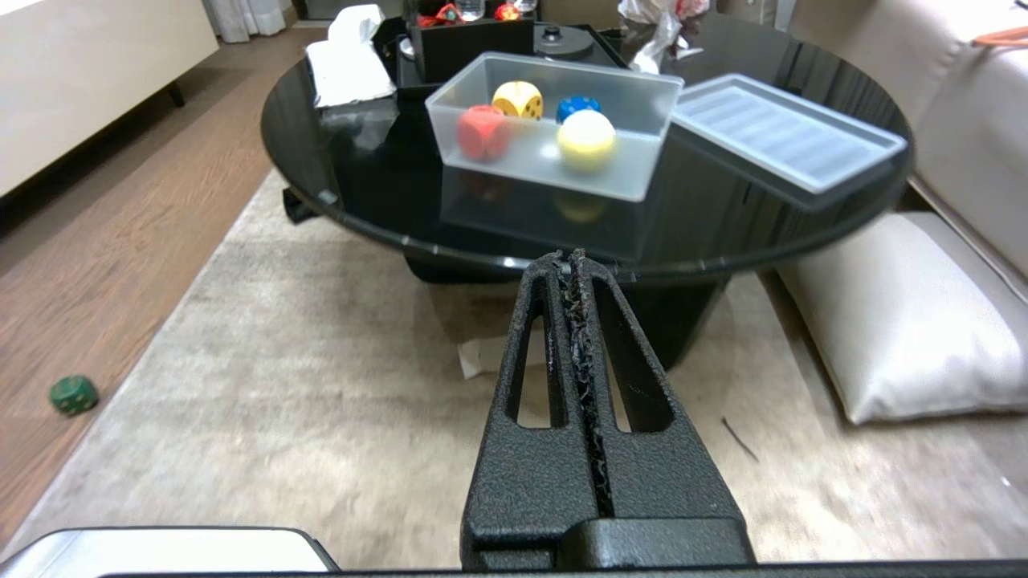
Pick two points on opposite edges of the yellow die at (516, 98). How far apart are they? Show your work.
Actual size ≈ 6.1 cm
Edges: (493, 94), (543, 103)
Size in pixels = √((543 - 493)² + (103 - 94)²) = 51 px
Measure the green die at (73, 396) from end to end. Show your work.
Actual size ≈ 6.2 cm
Edges: (67, 377), (79, 413)
Size in pixels = √((79 - 67)² + (413 - 377)²) = 38 px
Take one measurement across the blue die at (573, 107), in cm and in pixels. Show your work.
Actual size ≈ 4.8 cm
Edges: (557, 112), (596, 101)
Size in pixels = √((596 - 557)² + (112 - 101)²) = 41 px
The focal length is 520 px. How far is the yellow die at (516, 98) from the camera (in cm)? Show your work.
Distance from the camera = focal length × actual size / size in pixels = 520 × 6.1 / 51 = 62.2 cm
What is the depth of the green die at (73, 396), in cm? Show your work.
Distance from the camera = focal length × actual size / size in pixels = 520 × 6.2 / 38 = 84.8 cm
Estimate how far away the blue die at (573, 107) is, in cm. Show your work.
Distance from the camera = focal length × actual size / size in pixels = 520 × 4.8 / 41 = 60.9 cm
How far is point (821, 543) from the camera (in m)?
0.68
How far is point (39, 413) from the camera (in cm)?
85.4
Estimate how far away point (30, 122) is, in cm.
118.4
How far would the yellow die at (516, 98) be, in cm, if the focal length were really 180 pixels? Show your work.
Distance from the camera = focal length × actual size / size in pixels = 180 × 6.1 / 51 = 21.5 cm
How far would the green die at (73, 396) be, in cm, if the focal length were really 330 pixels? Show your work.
Distance from the camera = focal length × actual size / size in pixels = 330 × 6.2 / 38 = 53.8 cm
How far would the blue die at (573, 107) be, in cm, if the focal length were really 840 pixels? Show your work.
Distance from the camera = focal length × actual size / size in pixels = 840 × 4.8 / 41 = 98.3 cm
